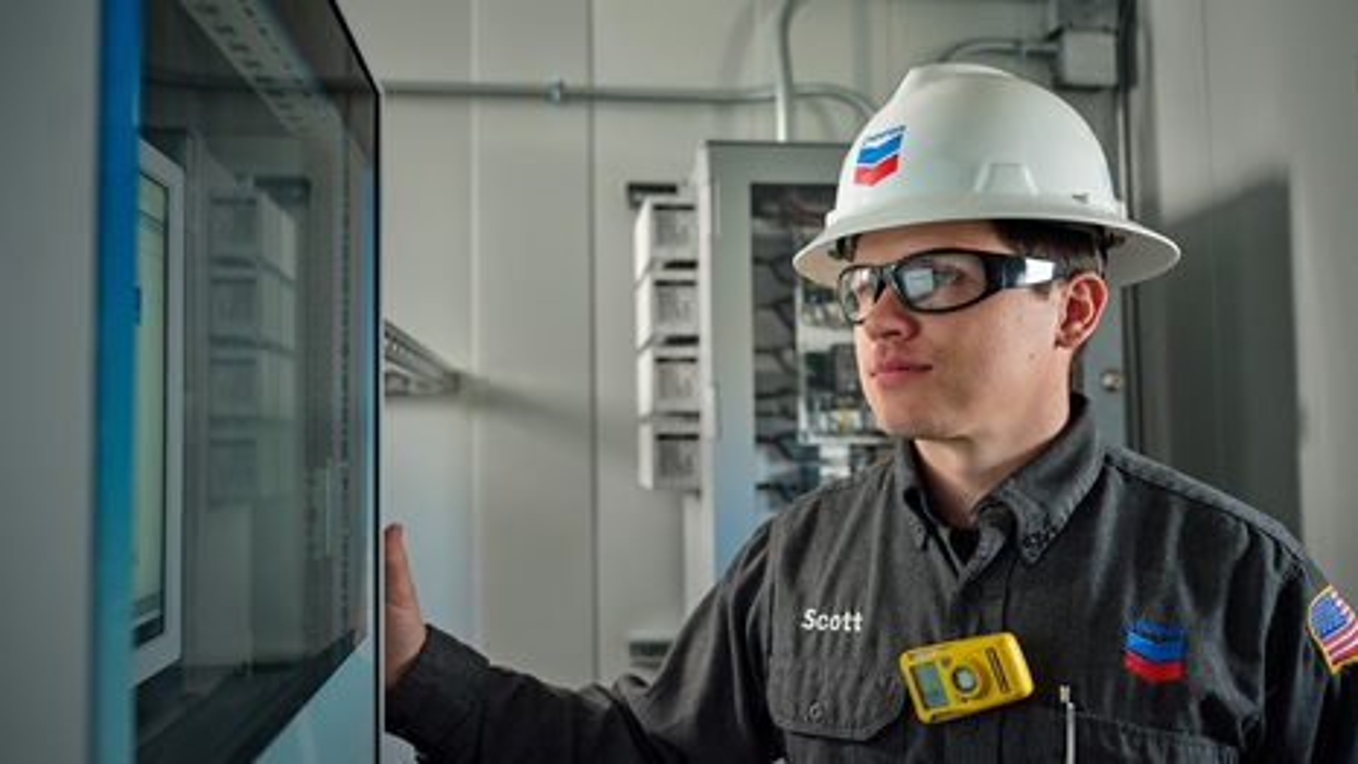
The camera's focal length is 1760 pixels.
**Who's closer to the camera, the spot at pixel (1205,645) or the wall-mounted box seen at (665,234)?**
The spot at pixel (1205,645) is in front.

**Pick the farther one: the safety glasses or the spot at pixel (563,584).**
The spot at pixel (563,584) is deeper.

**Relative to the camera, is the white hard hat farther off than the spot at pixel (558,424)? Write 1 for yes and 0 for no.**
0

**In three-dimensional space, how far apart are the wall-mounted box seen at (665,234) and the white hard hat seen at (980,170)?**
Around 0.94 m.

